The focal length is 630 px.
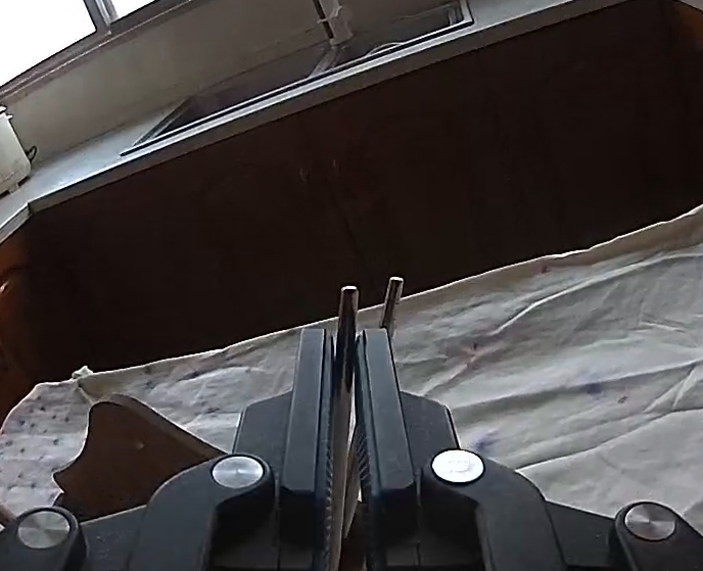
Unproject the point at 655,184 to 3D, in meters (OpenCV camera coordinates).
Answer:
(0.594, -0.179, 1.116)

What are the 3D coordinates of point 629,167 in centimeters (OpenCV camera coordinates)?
(53.4, -21.1, 110.7)

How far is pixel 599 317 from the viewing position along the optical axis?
0.394 metres

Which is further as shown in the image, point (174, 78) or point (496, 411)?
point (174, 78)

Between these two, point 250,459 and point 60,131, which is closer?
point 250,459

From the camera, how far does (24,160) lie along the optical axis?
166.0 centimetres

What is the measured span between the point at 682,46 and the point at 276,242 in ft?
2.877

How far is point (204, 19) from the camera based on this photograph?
5.331 ft

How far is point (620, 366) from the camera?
354 millimetres

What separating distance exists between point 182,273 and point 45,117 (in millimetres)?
967

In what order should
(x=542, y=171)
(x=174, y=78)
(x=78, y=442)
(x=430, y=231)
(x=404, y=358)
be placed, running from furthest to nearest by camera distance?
(x=174, y=78) → (x=430, y=231) → (x=542, y=171) → (x=78, y=442) → (x=404, y=358)

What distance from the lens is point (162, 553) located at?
0.068 meters

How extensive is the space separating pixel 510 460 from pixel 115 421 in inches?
8.92

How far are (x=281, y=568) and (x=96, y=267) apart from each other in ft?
4.752

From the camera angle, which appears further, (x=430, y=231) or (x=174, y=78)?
(x=174, y=78)

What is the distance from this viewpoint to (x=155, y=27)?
166.0 cm

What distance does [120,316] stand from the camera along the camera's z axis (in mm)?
1465

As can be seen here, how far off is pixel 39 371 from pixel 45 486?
3.048 feet

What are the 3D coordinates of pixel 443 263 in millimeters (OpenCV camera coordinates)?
(190, -44, 1287)

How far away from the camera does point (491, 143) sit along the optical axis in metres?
1.125

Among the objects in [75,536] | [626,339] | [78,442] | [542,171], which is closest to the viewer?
[75,536]

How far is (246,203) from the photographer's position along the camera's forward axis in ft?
4.133

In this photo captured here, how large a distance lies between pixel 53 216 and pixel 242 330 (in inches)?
20.28
